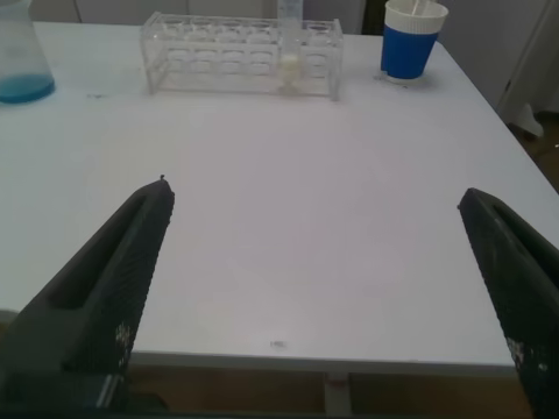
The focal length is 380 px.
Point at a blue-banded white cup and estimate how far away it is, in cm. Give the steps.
Pixel: (416, 16)
Endpoints: (383, 39), (434, 43)
Apparent size = √((434 − 383)² + (43 − 39)²) = 51 px
Physical size ≈ 6.4 cm
Depth = focal length × physical size ÷ apparent size = 380 × 6.4 ÷ 51 = 47.7 cm
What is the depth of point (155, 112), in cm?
44.1
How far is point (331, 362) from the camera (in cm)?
23.6
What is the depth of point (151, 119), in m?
0.428
